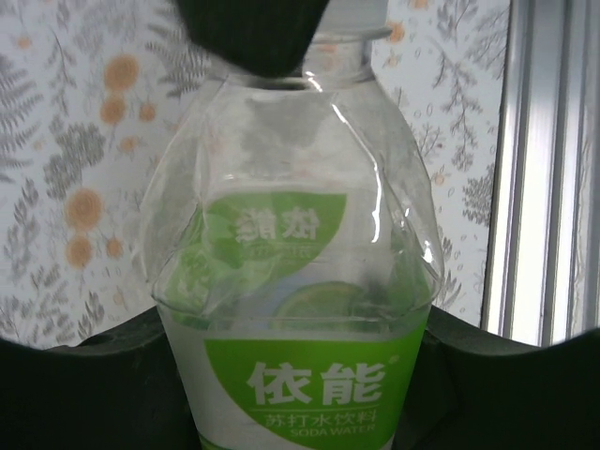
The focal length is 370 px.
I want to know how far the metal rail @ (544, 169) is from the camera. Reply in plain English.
Its depth is about 30.5 cm.
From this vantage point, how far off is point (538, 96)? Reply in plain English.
It's roughly 31.3 cm from the lens.
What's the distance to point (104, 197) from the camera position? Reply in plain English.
Around 36.3 cm.
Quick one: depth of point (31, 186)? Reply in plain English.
37.8 cm or so.
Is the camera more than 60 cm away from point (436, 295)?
no
